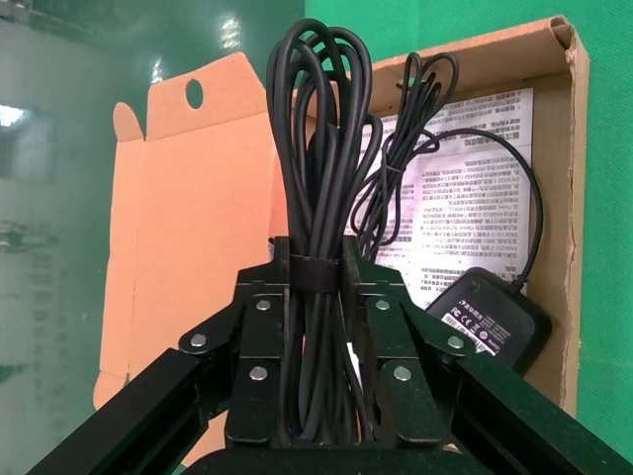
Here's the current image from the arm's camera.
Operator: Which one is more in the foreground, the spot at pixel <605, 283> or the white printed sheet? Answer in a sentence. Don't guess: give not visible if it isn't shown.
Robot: Comparing how far the spot at pixel <605, 283> and the white printed sheet are from the camera, the nearer is the spot at pixel <605, 283>.
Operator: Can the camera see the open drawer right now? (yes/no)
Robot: no
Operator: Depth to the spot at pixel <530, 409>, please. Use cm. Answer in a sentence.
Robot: Along the camera's viewing axis, the spot at pixel <530, 409> is 9.0 centimetres out.
